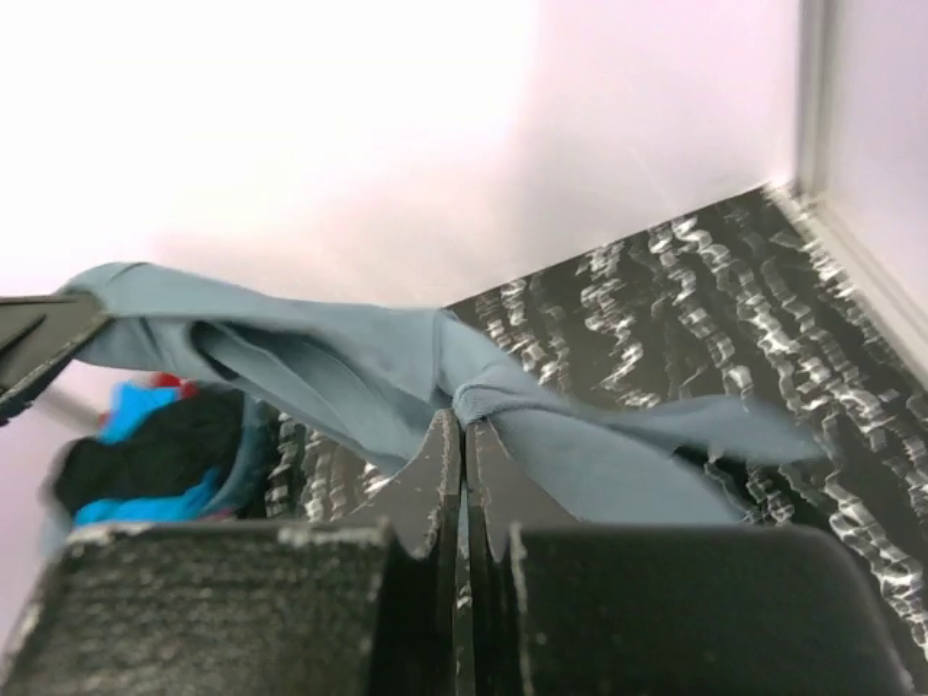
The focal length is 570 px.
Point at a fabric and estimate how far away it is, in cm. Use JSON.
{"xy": [189, 438], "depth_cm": 79.0}
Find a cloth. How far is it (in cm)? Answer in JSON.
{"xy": [137, 402], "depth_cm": 86.9}
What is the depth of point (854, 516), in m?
0.500
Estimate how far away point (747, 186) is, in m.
0.780
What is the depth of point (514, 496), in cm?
9.1
